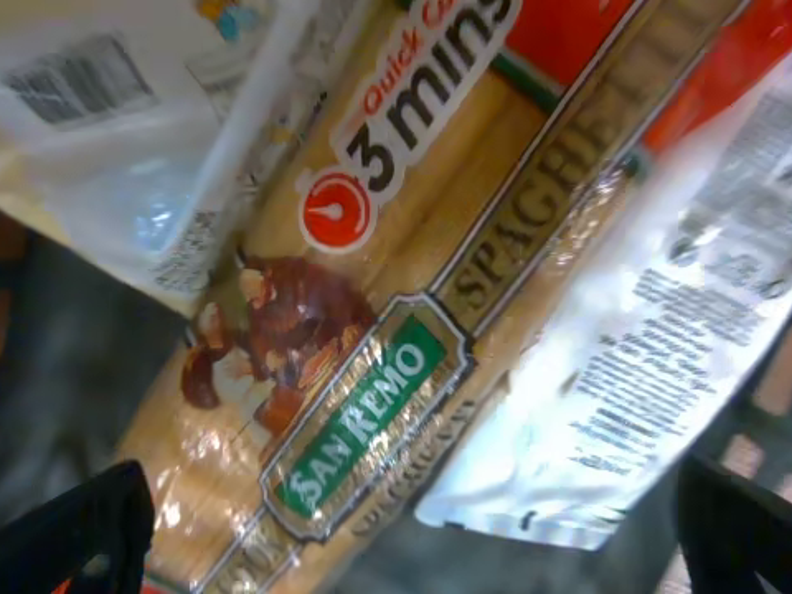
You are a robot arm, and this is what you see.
Next: overall length of the barcode at (81,84).
Answer:
2.4 cm
